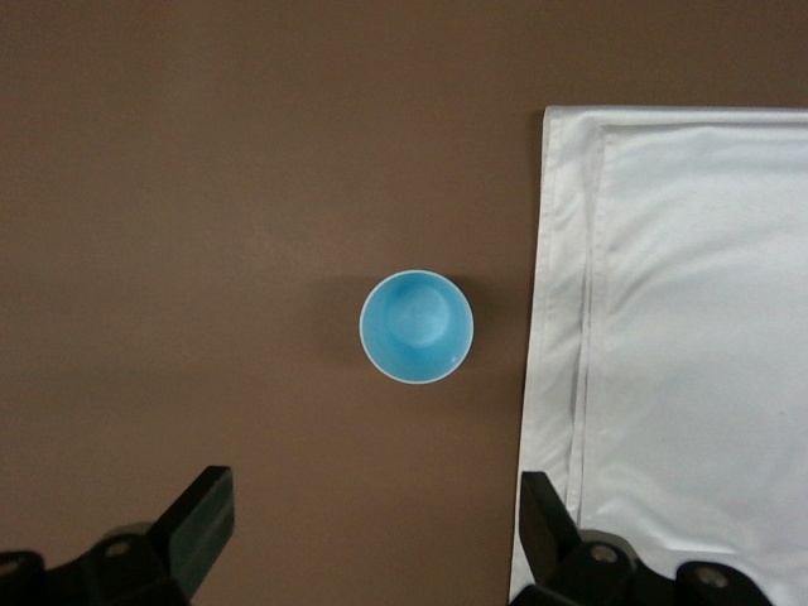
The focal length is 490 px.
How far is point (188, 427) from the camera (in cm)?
42.3
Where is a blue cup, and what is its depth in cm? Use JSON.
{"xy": [417, 322], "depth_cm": 40.7}
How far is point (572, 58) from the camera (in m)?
0.389
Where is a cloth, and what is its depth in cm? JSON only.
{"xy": [665, 417], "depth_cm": 40.6}
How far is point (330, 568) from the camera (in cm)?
42.7
